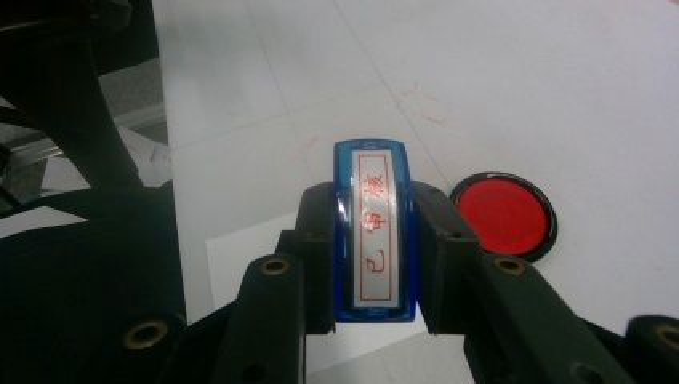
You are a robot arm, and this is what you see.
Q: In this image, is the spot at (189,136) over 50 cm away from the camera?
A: No
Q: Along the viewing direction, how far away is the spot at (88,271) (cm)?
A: Approx. 25 cm
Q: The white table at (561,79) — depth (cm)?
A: Approx. 30 cm
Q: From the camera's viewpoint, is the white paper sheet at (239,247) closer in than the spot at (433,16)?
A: Yes
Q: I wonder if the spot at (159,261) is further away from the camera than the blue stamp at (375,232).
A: Yes
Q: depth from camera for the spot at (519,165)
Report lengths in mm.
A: Approx. 260 mm
